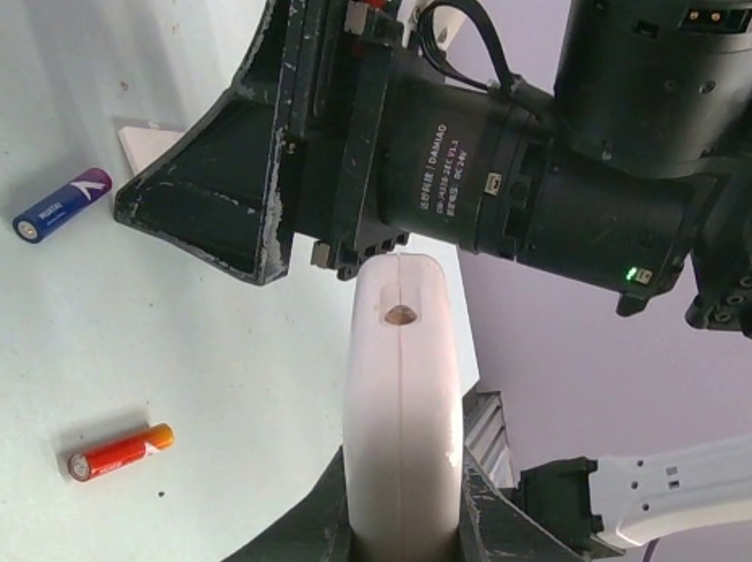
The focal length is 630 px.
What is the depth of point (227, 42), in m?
0.331
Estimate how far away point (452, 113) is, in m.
0.210
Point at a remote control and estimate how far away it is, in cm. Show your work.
Location: (403, 388)
Edges: (346, 499), (460, 499)
Apparent span = 460 - 346 = 114 px
True span ≈ 1.7 cm
Distance = focal length · true span / apparent span = 630 · 1.7 / 114 = 9.4 cm
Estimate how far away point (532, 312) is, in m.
0.823
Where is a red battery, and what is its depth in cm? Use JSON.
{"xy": [120, 451], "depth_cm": 22.0}
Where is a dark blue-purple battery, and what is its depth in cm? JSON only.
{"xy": [63, 205], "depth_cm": 20.9}
